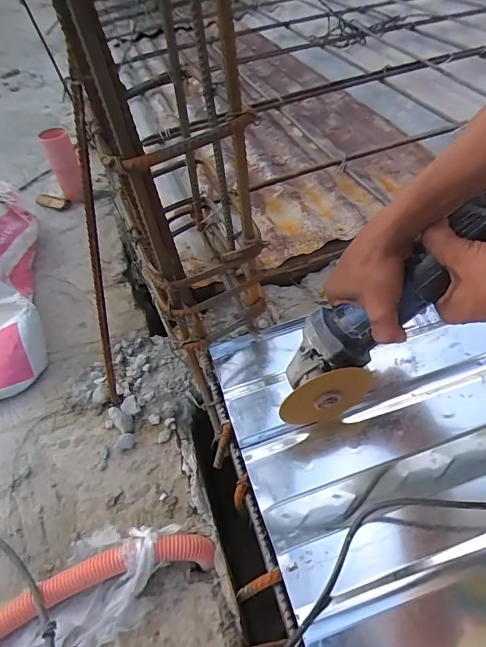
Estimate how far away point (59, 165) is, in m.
0.901
